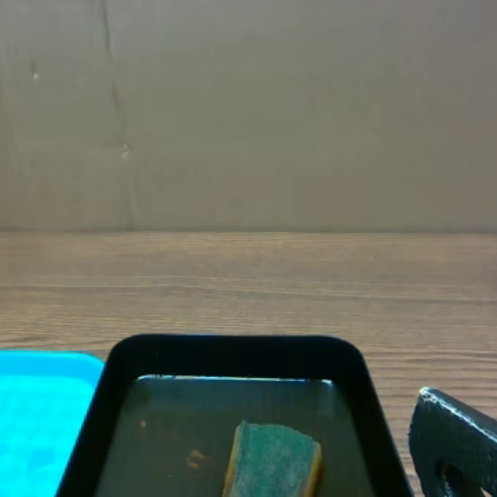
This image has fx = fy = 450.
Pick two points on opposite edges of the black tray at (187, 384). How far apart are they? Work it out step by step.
Actual size ≈ 18.6 cm
Edge pixels: (87, 416), (383, 416)
Apparent size = 383 − 87 = 296 px
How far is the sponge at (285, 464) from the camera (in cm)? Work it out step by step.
Actual size ≈ 5.2 cm
Edge pixels: (230, 458), (320, 468)
Apparent size = √((320 − 230)² + (468 − 458)²) = 91 px
Distance = focal length × actual size ÷ apparent size = 450 × 5.2 ÷ 91 = 25.7 cm
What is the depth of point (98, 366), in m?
0.36
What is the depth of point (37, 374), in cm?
37.8
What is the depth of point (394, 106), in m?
0.54
